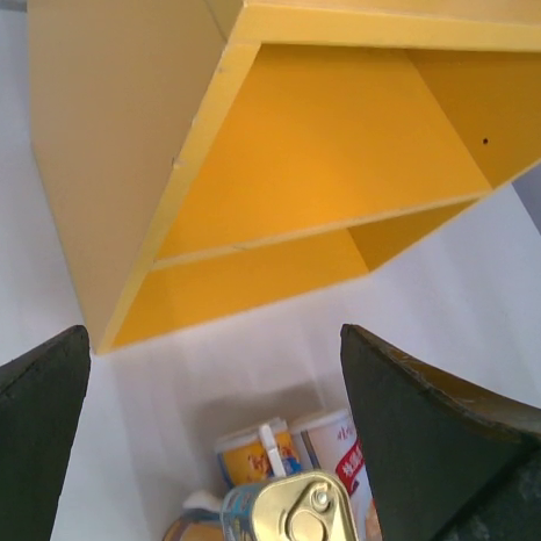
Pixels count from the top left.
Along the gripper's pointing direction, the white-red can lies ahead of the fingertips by 6cm.
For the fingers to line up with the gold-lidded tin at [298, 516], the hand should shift 4cm to the right.
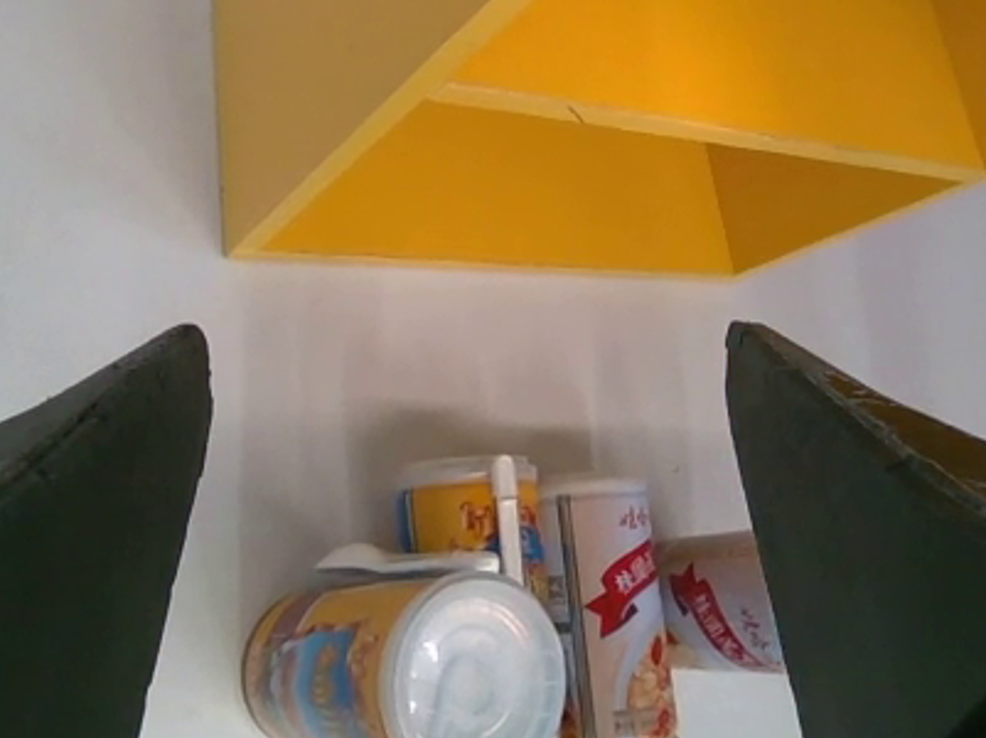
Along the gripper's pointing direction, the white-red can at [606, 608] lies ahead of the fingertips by 6cm.
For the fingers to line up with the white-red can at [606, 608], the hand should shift 6cm to the right.
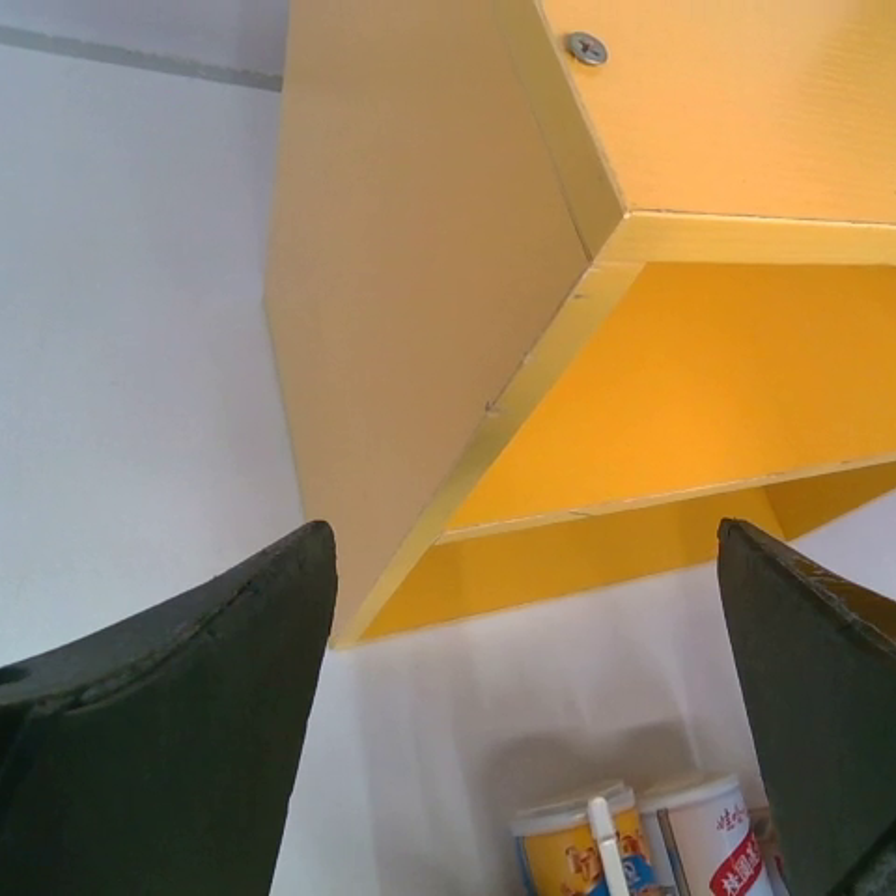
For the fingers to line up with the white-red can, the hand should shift 9cm to the right.
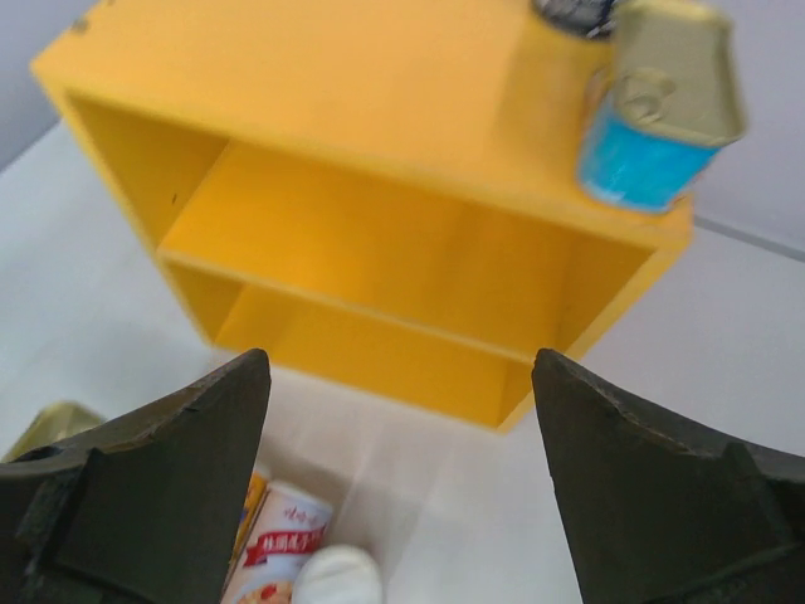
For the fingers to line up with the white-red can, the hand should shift 9cm to the left.
